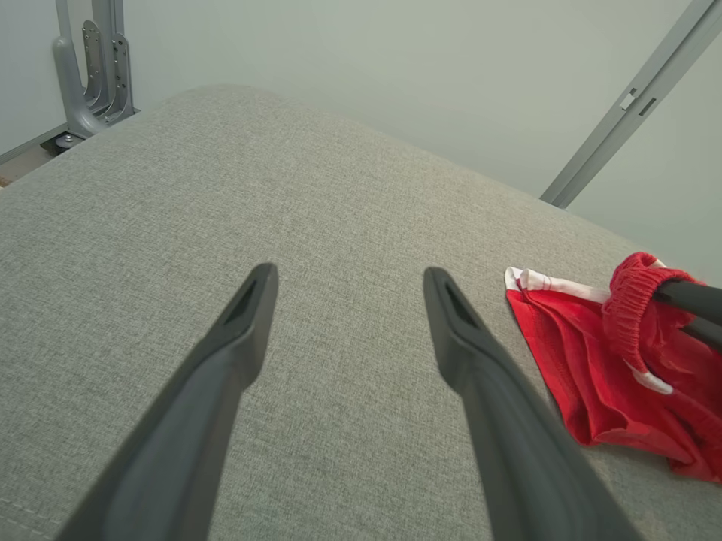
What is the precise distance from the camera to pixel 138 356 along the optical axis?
6.85 inches

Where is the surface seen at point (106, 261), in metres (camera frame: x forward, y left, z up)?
(0.198, 0.146, 0.005)

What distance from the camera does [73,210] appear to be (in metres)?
0.215

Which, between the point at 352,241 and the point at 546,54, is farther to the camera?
the point at 546,54

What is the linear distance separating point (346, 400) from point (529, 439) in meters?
0.140

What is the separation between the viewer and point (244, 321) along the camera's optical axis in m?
0.083

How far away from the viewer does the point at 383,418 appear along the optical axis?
197 mm

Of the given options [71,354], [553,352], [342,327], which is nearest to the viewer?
[71,354]

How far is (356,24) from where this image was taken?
565 millimetres

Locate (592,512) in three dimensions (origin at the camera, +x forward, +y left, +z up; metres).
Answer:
(0.056, -0.034, -0.036)

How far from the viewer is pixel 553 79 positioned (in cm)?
61.4

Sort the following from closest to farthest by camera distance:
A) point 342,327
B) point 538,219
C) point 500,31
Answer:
point 342,327, point 538,219, point 500,31

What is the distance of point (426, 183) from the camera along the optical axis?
14.66 inches

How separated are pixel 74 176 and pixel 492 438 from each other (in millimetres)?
293

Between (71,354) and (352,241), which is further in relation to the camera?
(352,241)

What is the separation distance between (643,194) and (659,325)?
607 millimetres

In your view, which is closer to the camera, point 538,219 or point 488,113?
point 538,219

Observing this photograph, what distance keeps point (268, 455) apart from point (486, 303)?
0.604ft

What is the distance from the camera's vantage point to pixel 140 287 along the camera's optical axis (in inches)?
7.68

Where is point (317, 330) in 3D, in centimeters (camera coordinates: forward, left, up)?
(21.4, 2.6, -3.5)

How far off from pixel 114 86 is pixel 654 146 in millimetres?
1012

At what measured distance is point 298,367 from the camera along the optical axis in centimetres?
19.8

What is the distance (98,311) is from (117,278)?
0.022m
